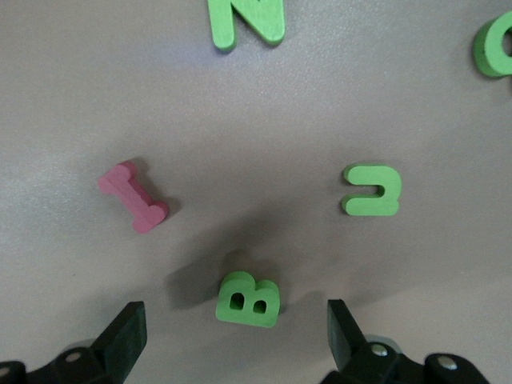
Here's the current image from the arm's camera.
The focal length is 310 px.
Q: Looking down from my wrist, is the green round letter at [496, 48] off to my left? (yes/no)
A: No
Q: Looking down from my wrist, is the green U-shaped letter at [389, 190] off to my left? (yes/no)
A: No
